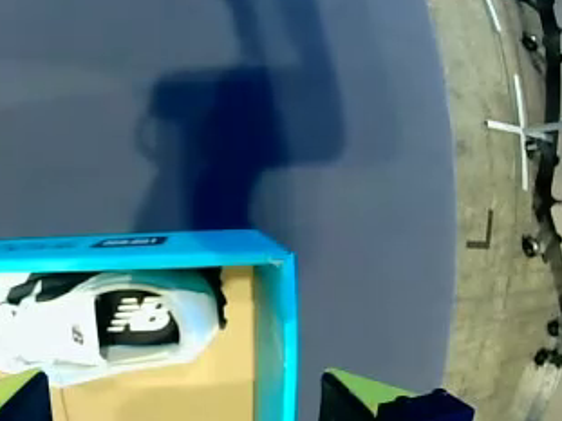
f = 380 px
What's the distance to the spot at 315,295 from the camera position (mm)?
around 381 millimetres
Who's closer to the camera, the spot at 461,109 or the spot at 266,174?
the spot at 266,174
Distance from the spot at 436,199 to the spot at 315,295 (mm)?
around 173 millimetres
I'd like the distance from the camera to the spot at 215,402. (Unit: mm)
around 360 millimetres
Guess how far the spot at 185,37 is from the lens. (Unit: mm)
around 346 millimetres
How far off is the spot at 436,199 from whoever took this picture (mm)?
around 406 millimetres
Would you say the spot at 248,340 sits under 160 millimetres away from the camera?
no
